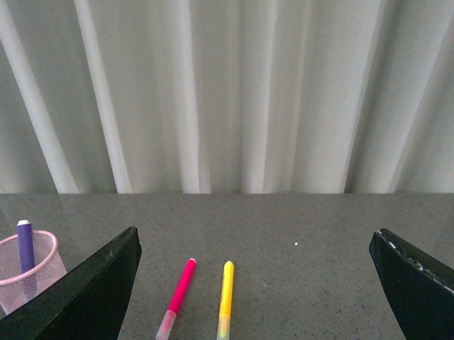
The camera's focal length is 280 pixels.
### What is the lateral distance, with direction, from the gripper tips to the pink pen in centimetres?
left 8.6 centimeters

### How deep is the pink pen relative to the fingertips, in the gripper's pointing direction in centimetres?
13.7 centimeters

